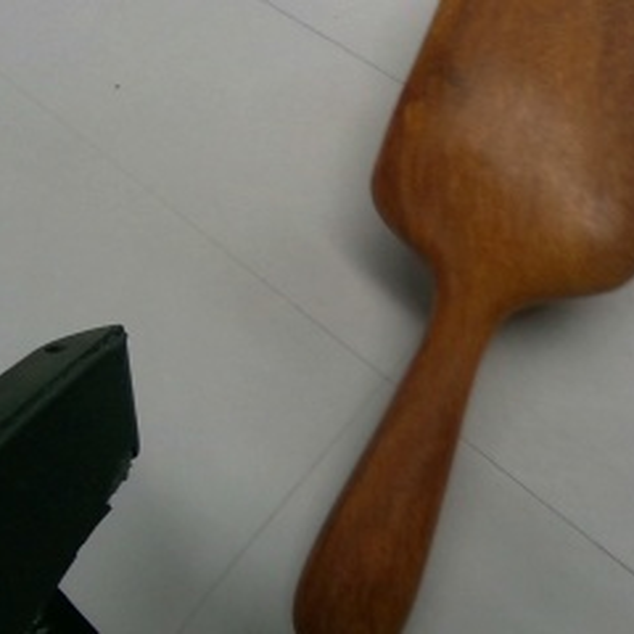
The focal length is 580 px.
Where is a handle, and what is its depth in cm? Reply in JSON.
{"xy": [357, 585], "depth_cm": 14.3}
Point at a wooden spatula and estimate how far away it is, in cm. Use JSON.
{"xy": [529, 165], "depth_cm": 15.6}
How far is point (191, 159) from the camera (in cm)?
21.3
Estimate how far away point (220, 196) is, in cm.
20.7
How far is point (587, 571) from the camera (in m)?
0.16
